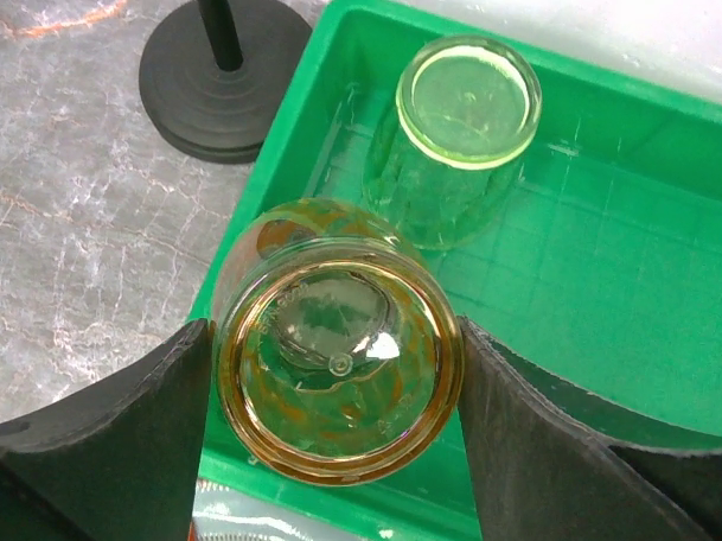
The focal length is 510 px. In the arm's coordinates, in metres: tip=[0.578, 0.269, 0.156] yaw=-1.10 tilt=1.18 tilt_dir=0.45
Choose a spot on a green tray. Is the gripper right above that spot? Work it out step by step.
Green tray: at (669, 294)
Going straight down, the gripper lands at: (334, 330)
Error right in the image ≈ 0.196 m
Error up in the image ≈ 0.044 m
Image right, in the arm's axes = (cos(yaw), sin(yaw)) = (cos(-1.10), sin(-1.10)) = (0.454, -0.891)
Image up, in the arm's axes = (-sin(yaw), cos(yaw)) = (0.891, 0.454)
Move = error right × image right + error up × image up = 0.196 × (0.454, -0.891) + 0.044 × (0.891, 0.454) = (0.128, -0.155) m
New position = tip + move = (0.578, 0.269) + (0.128, -0.155) = (0.706, 0.114) m
Distance to move = √(0.128² + (-0.155)²) = 0.201 m
Lined up (within 0.02 m)? 0.201 ≥ 0.02, so no
